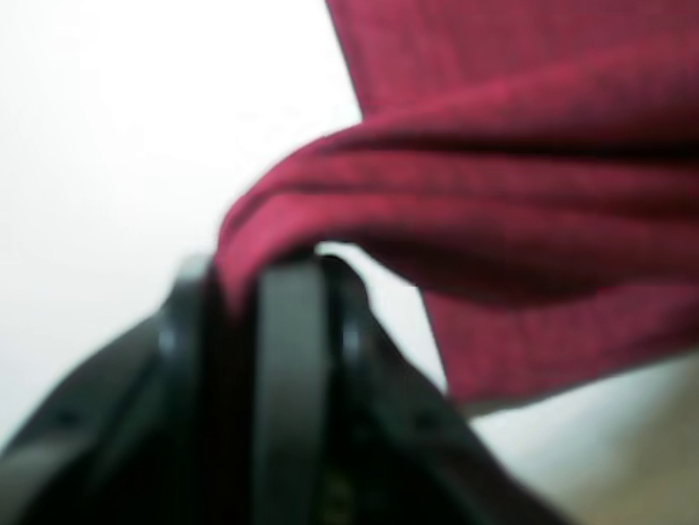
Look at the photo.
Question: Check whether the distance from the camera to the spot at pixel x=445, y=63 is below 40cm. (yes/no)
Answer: Yes

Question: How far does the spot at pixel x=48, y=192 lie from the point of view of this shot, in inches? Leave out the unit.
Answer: 10.5

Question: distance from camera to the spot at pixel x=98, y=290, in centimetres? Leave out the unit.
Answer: 25.0

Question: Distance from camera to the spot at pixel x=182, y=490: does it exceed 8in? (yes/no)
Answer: No

